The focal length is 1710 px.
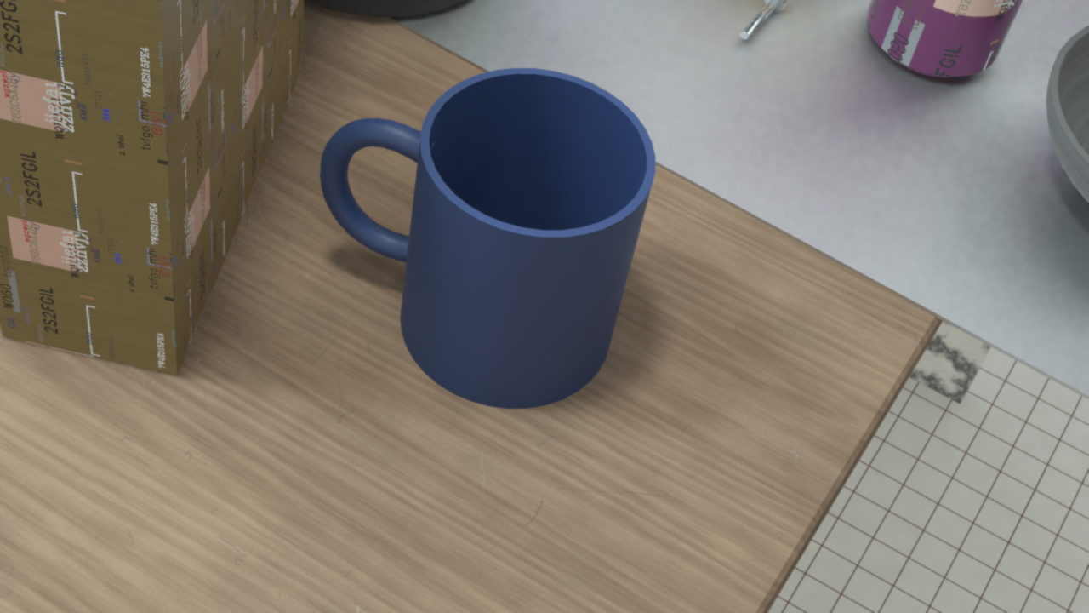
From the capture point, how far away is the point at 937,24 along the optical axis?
28.82 inches

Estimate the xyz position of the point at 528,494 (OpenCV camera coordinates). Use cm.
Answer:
(-0.5, 6.5, 59.0)

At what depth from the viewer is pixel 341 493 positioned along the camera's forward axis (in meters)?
0.580

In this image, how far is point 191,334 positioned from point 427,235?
10.1cm

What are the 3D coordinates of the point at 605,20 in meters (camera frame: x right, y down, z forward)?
(0.027, -0.126, 0.754)

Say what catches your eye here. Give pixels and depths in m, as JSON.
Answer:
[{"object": "mug", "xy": [493, 275], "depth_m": 0.560}]

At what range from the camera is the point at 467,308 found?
0.577 meters

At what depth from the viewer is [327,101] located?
701 millimetres

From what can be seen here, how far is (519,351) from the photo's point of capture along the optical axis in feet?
1.928

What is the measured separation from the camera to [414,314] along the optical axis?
606mm

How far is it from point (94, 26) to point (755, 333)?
0.281m

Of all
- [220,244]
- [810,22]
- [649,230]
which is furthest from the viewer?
[810,22]

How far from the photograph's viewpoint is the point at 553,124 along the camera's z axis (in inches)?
23.98

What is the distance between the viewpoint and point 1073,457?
5.734ft

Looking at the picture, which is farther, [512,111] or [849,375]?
[849,375]

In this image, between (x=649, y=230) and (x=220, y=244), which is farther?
(x=649, y=230)

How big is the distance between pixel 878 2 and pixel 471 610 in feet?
1.144

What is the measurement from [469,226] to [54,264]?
14.0 centimetres
